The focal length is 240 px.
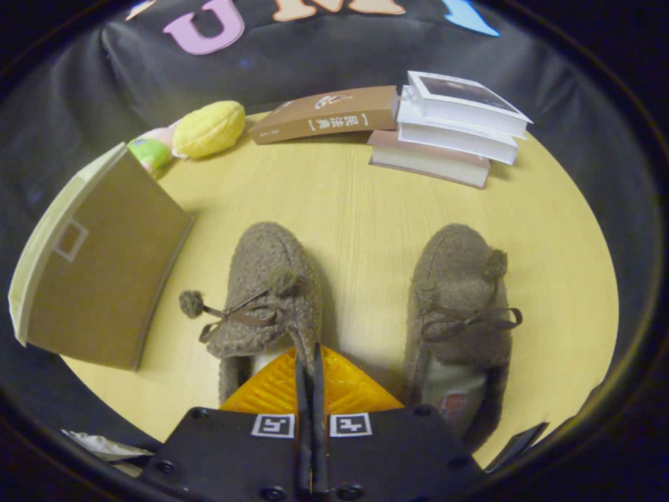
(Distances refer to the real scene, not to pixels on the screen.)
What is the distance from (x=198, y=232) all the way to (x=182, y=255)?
0.151 ft

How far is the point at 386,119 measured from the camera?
0.29m

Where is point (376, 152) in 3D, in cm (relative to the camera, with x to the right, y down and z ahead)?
(6.1, -15.6, 30.3)

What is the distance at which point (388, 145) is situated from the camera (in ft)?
0.95

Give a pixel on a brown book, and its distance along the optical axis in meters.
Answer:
(325, 116), 0.315 meters

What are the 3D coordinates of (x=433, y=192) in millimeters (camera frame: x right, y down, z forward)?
(127, -86, 281)

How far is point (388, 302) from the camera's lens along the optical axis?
22.4 centimetres

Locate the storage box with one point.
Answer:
(102, 277)

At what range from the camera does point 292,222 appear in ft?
0.96

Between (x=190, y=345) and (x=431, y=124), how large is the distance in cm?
42.6

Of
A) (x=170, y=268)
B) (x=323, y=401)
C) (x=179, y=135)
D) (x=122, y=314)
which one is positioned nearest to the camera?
(x=323, y=401)

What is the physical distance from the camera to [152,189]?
0.749ft

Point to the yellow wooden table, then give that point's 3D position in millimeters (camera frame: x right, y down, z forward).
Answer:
[352, 197], at (23, -77, 297)

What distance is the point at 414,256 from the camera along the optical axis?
0.24 metres

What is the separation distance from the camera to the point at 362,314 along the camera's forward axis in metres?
0.22

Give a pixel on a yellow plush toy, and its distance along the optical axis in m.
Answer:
(208, 129), 0.345 m

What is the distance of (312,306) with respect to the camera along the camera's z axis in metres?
0.15

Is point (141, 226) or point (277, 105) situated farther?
point (277, 105)

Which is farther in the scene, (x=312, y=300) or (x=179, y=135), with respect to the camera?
(x=179, y=135)

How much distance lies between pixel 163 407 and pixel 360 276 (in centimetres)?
30.2

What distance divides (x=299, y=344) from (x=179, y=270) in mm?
243
